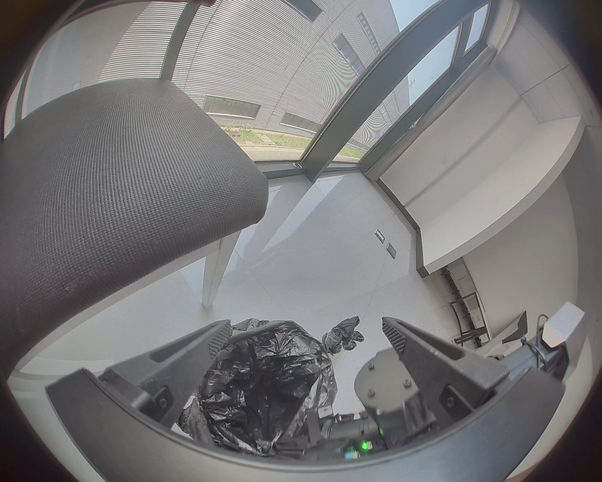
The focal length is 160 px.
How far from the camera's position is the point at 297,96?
60.4 centimetres

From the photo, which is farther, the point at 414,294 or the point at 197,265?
the point at 414,294

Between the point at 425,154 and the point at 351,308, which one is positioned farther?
the point at 425,154

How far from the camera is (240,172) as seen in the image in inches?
4.78

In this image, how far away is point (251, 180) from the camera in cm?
12.6

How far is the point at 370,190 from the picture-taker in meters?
1.965

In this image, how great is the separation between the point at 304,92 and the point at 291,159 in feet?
1.542

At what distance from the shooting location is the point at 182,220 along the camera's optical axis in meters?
0.082

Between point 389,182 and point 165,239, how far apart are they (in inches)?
114.74

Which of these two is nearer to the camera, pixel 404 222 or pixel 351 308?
pixel 351 308

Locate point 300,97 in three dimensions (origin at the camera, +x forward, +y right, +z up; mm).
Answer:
(622, -4, 693)

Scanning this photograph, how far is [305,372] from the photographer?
0.229 m

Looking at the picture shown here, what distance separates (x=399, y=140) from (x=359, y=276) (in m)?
2.145

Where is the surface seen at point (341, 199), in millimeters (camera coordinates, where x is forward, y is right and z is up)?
(1299, 331, 344)

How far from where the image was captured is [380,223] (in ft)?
5.004

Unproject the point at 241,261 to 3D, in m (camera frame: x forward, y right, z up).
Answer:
(0.572, -0.219, -0.072)

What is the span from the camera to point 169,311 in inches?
13.99

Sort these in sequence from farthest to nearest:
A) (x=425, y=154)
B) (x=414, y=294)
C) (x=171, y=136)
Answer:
(x=425, y=154)
(x=414, y=294)
(x=171, y=136)

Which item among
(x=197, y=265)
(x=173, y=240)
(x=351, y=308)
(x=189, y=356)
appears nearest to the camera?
(x=189, y=356)

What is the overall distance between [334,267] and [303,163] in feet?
2.554

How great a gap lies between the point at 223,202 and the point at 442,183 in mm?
2968

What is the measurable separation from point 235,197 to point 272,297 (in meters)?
0.512

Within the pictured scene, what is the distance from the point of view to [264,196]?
13.4cm
